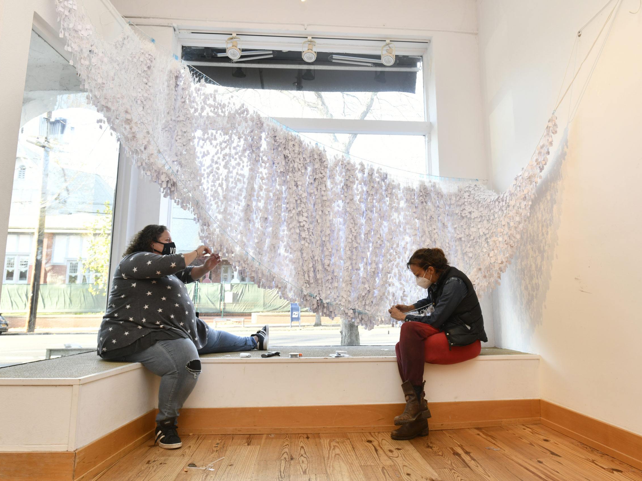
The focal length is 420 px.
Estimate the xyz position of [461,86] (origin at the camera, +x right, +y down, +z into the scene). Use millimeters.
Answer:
(991, -1092, 2964)

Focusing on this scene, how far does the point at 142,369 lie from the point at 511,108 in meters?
2.49

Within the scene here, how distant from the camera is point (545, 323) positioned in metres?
2.15

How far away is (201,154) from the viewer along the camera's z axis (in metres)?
2.03

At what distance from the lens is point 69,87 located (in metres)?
2.19

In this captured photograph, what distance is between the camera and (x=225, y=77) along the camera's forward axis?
3.01m

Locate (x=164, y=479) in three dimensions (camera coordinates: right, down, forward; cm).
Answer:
(-55, 84, 147)

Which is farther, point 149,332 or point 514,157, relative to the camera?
point 514,157

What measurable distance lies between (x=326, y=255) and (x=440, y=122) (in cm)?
139

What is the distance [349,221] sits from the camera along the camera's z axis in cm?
224

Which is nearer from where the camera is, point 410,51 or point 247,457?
point 247,457

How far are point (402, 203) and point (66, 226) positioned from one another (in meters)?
1.81

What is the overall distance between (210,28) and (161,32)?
0.32 meters

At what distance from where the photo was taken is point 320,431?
2.03 m

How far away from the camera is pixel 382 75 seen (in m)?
3.11

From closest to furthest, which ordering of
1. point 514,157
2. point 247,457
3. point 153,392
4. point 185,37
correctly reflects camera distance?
point 247,457 → point 153,392 → point 514,157 → point 185,37

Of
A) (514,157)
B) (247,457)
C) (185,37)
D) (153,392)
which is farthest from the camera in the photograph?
(185,37)

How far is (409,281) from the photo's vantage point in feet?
7.55

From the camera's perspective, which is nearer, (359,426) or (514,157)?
(359,426)

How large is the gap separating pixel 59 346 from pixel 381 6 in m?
2.96

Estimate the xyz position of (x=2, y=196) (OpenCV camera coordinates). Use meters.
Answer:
(-1.24, -0.17, 1.63)

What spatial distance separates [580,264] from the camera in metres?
1.90

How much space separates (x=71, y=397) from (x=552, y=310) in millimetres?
2128
